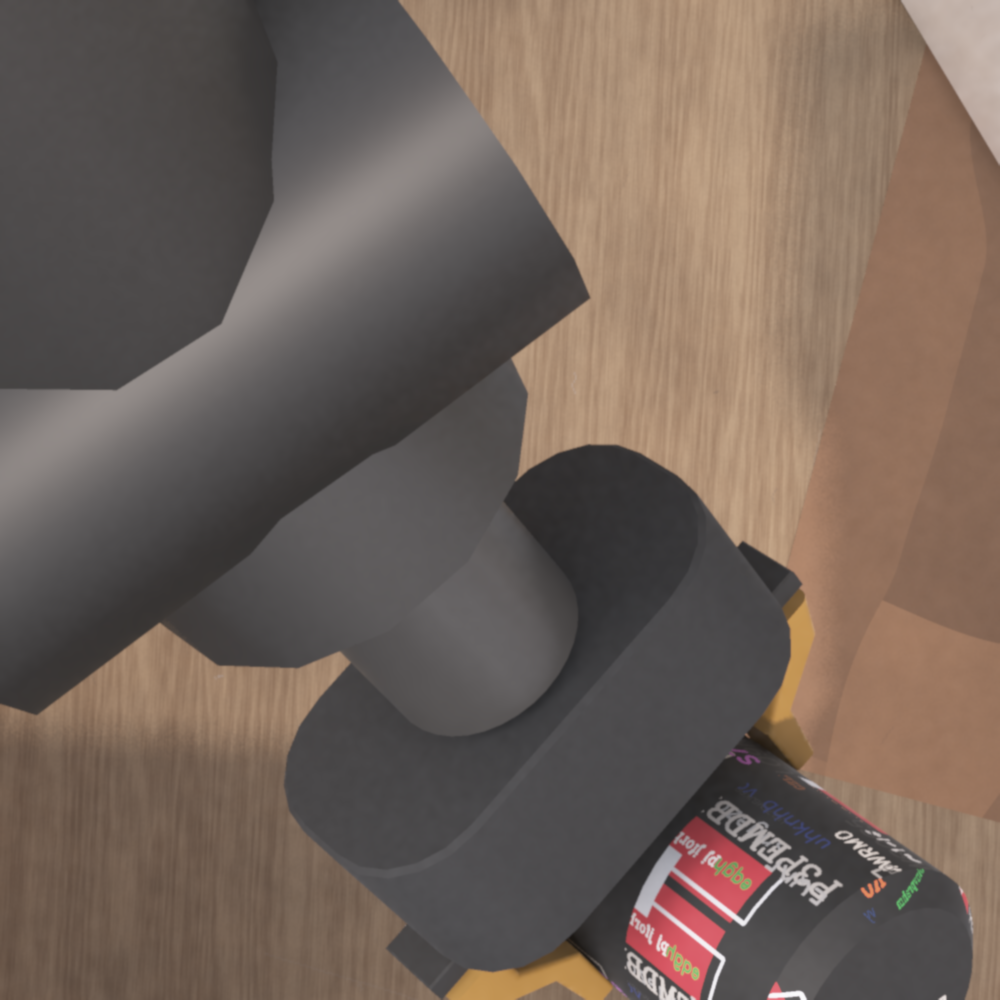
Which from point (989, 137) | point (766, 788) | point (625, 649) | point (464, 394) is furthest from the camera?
point (989, 137)

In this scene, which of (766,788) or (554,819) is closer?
(554,819)

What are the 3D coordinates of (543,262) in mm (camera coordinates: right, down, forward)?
(7, -38, 409)

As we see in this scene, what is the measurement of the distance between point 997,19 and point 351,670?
315 millimetres

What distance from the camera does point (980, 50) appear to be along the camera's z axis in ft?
2.541

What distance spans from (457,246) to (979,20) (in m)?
0.402

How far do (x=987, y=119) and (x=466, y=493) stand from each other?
0.412 meters

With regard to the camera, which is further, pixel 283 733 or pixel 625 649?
pixel 283 733

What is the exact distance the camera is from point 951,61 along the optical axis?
0.814 m

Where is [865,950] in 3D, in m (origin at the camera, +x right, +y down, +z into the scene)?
(0.076, 0.094, 0.535)

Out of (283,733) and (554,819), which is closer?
(554,819)

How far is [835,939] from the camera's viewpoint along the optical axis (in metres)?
0.531

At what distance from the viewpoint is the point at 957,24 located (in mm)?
783

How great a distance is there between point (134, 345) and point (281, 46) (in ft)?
0.163

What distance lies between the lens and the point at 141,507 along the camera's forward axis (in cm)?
40.1

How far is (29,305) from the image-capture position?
358mm

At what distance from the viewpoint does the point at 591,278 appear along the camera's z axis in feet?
2.737

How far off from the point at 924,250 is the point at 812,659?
138mm

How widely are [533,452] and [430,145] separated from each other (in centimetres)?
44.9

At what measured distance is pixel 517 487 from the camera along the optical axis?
0.551 m

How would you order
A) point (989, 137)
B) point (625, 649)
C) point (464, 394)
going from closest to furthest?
1. point (464, 394)
2. point (625, 649)
3. point (989, 137)

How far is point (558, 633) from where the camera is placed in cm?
51.0

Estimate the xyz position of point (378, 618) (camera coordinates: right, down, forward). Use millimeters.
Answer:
(-21, 21, 452)
